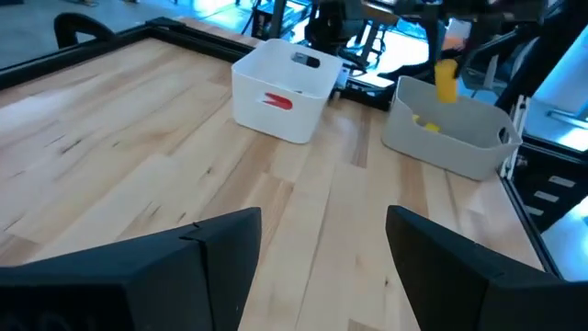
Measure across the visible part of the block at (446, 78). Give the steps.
True size ≈ 6.5 cm
Edge pixels: (446, 59), (446, 102)
Size in pixels = 102 - 59 = 43 px
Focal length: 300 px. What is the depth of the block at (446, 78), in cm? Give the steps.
Distance = focal length * true size / size in pixels = 300 * 6.5 / 43 = 45.3 cm
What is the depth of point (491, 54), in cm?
52.4
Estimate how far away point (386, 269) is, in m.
0.312
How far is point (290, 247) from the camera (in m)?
0.307
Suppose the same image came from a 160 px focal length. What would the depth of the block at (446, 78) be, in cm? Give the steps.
Distance = focal length * true size / size in pixels = 160 * 6.5 / 43 = 24.2 cm
